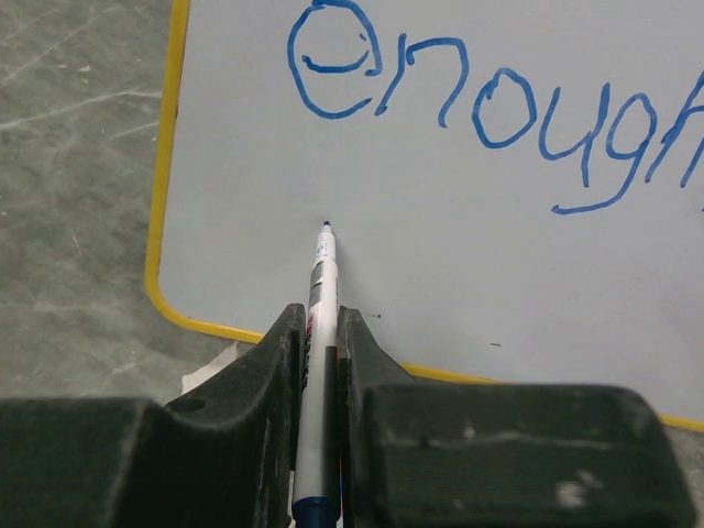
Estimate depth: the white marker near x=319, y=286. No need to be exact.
approx. 6 in
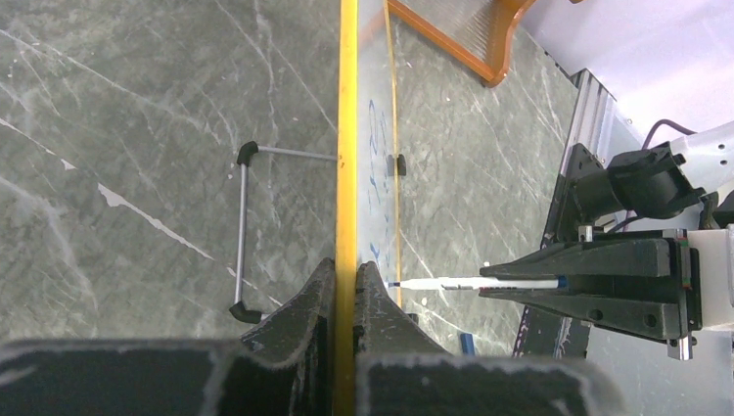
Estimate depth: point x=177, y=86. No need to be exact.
approx. 14 in
